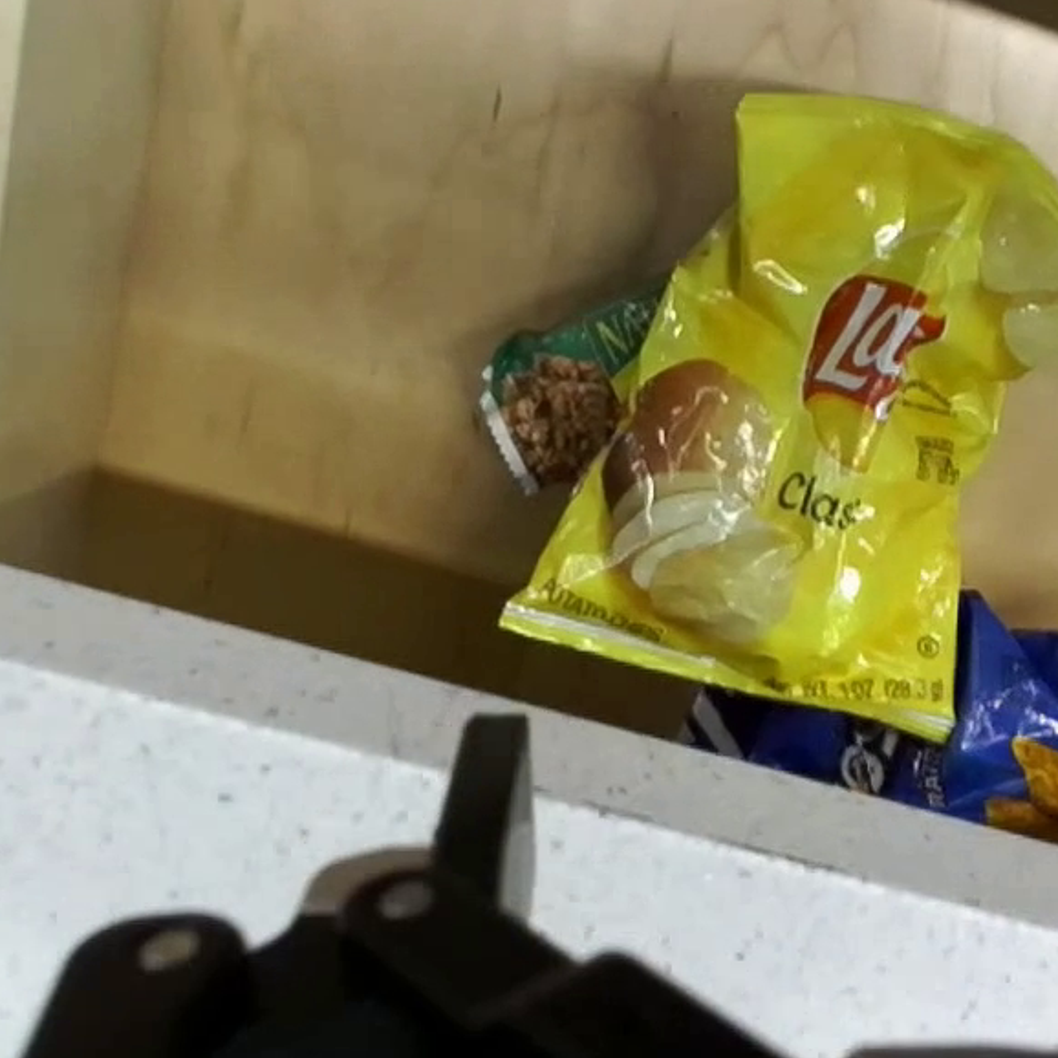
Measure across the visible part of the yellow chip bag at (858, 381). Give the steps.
Physical size ≈ 15.3 cm
Edges: (718, 687), (976, 125)
Apparent size = √((976 - 718)² + (687 - 125)²) = 618 px
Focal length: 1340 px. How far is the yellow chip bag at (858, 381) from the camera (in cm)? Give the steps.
Depth = focal length × physical size / apparent size = 1340 × 15.3 / 618 = 33.2 cm
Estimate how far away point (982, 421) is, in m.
0.376
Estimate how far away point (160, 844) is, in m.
0.269
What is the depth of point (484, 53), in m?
0.356
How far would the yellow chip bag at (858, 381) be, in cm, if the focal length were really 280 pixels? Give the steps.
Depth = focal length × physical size / apparent size = 280 × 15.3 / 618 = 6.9 cm
